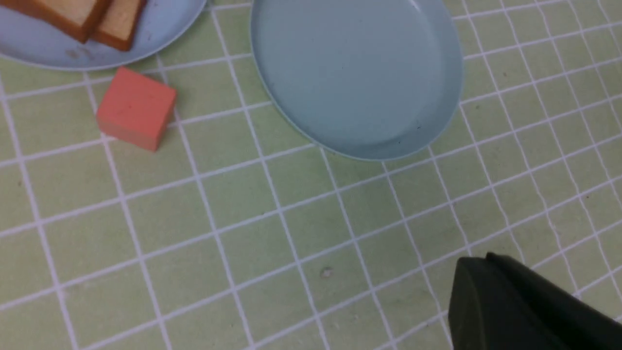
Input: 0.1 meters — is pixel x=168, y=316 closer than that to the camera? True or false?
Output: false
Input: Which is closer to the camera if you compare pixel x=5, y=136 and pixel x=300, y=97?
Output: The nearer to the camera, of pixel x=5, y=136 and pixel x=300, y=97, is pixel x=5, y=136.
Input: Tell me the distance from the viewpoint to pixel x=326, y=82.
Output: The z-distance from the camera to pixel x=326, y=82 is 0.350 meters.
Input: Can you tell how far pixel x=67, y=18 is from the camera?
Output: Pixel x=67, y=18 appears at a camera distance of 0.272 meters.
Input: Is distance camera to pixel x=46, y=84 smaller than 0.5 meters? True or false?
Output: true
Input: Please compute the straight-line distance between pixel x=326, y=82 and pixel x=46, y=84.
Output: As the crow flies, pixel x=326, y=82 to pixel x=46, y=84 is 0.194 meters.
